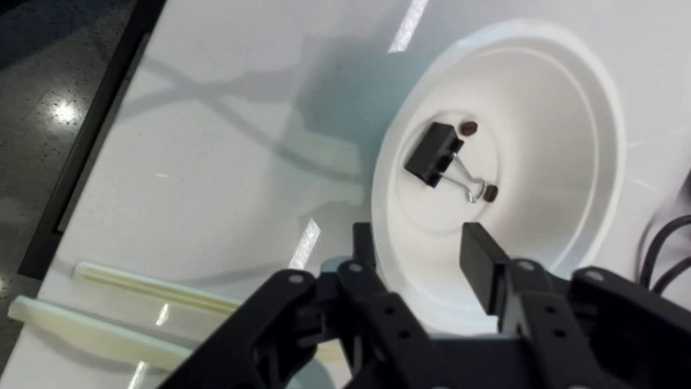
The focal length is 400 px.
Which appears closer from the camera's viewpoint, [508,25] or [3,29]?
[508,25]

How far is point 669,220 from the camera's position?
0.34 meters

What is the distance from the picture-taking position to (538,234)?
0.24 m

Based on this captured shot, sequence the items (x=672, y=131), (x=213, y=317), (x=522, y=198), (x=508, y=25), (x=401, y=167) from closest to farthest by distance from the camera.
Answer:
1. (x=508, y=25)
2. (x=213, y=317)
3. (x=401, y=167)
4. (x=522, y=198)
5. (x=672, y=131)

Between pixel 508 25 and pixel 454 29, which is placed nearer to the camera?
pixel 508 25

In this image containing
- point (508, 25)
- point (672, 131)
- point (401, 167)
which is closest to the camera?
point (508, 25)

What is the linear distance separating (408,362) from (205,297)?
152 mm

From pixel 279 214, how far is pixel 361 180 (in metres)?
0.05

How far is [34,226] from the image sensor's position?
90.1 centimetres

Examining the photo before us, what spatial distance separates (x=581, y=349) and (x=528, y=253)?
0.561ft

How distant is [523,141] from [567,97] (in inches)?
1.48

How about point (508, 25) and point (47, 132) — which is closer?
point (508, 25)

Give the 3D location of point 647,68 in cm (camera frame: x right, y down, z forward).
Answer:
(21.8, -9.4, 28.9)

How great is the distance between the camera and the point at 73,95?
88.1 cm

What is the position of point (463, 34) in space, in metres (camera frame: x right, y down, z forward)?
(0.067, -0.094, 0.228)

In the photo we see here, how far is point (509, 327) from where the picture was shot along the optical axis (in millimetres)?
109

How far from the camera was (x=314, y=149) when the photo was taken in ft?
0.69

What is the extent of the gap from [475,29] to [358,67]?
77 mm

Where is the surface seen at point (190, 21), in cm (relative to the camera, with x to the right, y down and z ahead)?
(-7.0, -7.8, 17.6)

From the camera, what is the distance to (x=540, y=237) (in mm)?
241

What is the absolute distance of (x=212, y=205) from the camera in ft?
0.64

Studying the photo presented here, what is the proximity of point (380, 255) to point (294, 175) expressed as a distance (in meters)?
0.07

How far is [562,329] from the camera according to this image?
0.294ft
